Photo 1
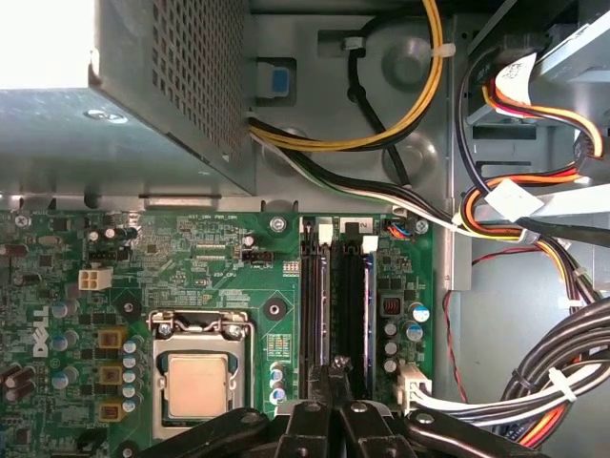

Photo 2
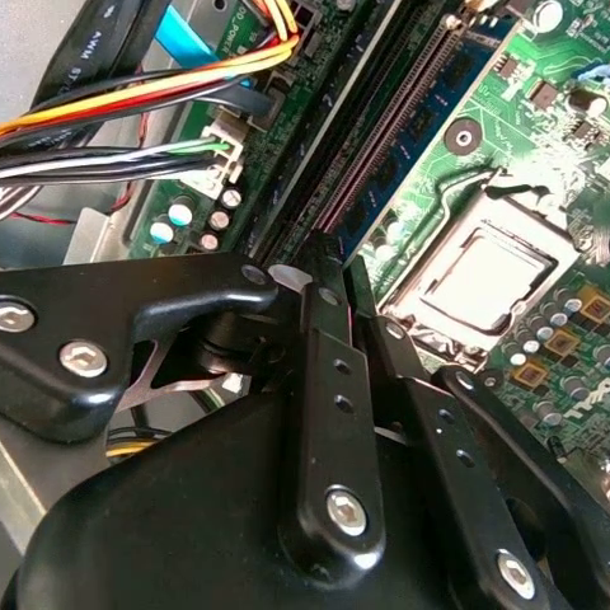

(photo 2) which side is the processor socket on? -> Right.
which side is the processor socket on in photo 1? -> Left.
